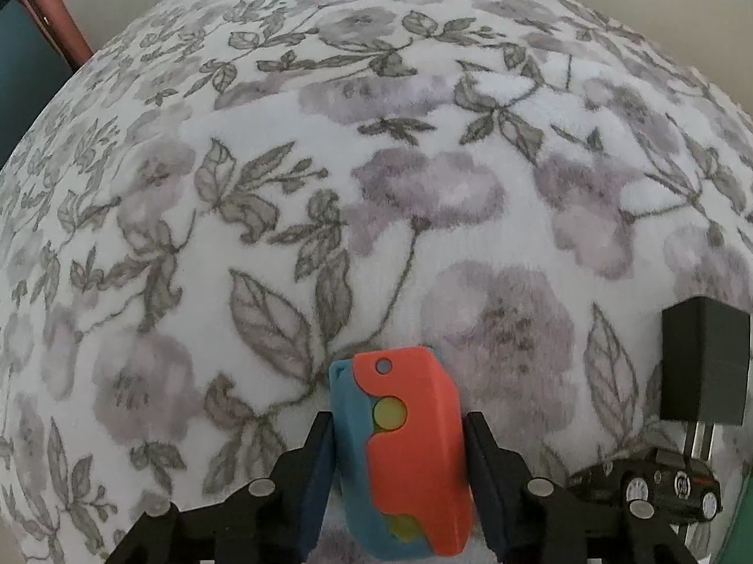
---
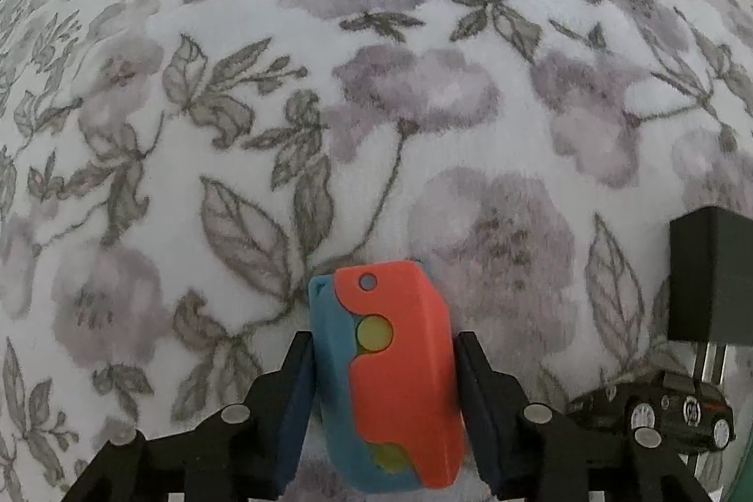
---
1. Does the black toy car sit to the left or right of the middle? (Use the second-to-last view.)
right
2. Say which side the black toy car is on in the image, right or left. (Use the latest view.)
right
